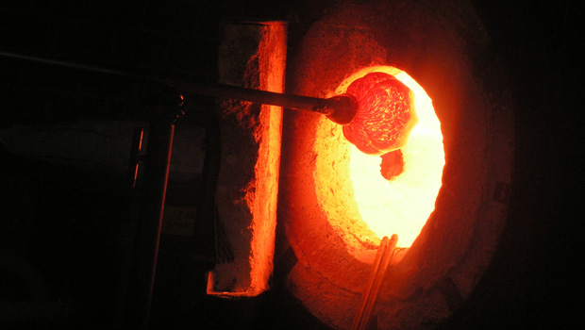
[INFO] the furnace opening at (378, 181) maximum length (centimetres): 34.6
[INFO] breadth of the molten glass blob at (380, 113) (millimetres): 124
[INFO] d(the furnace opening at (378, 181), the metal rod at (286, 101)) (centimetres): 38.0
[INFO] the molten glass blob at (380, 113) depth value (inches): 34.8
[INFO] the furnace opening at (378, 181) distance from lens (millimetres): 1130
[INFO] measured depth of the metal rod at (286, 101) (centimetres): 81.7
